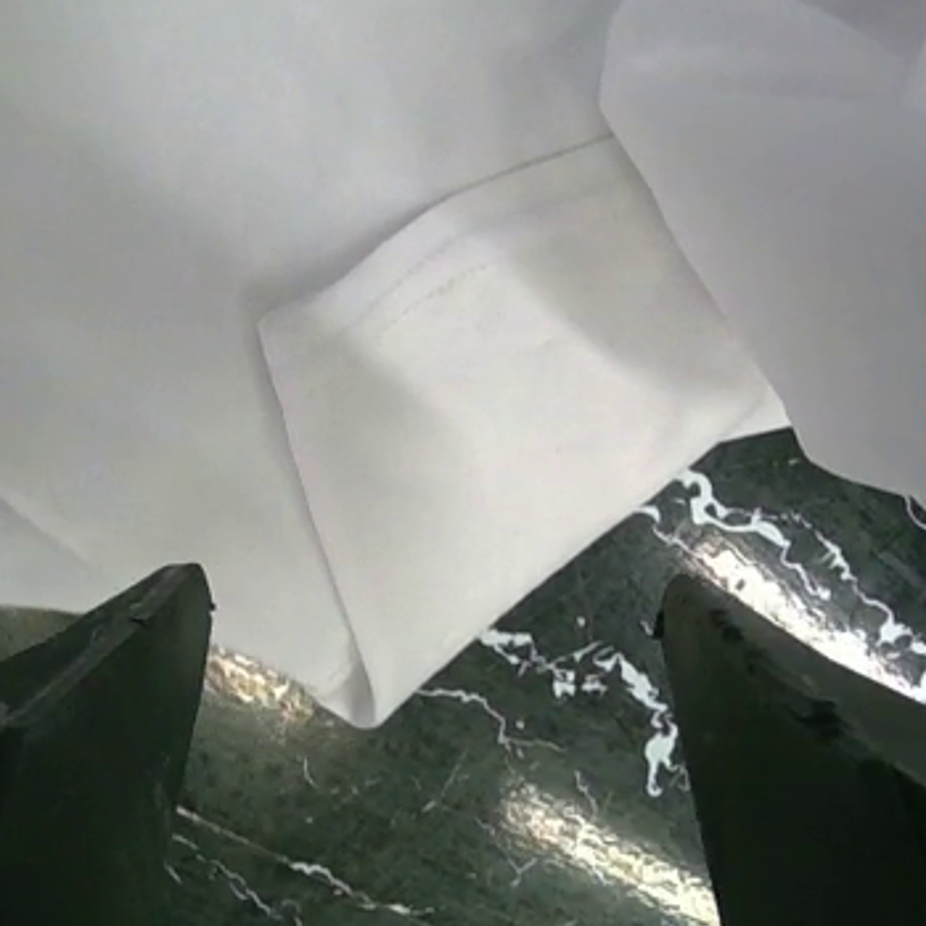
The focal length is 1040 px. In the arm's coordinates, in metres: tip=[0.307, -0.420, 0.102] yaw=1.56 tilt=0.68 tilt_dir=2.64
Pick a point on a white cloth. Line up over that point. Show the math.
White cloth: at (398, 416)
Where the gripper would land: (340, 476)
Error right in the picture ≈ 0.014 m
Error up in the picture ≈ 0.009 m
Picture right, in the arm's axes = (cos(yaw), sin(yaw)) = (cos(1.56), sin(1.56)) = (0.011, 1.000)
Picture up, in the arm's axes = (-sin(yaw), cos(yaw)) = (-1.000, 0.011)
Move = error right · picture right + error up · picture up = 0.014 · (0.011, 1.000) + 0.009 · (-1.000, 0.011) = (-0.009, 0.014) m
New position = tip + move = (0.307, -0.420) + (-0.009, 0.014) = (0.298, -0.406) m
Distance to move = √((-0.009)² + 0.014²) = 0.017 m
Lined up to begin with (within 0.02 m)? 0.017 < 0.02, so yes
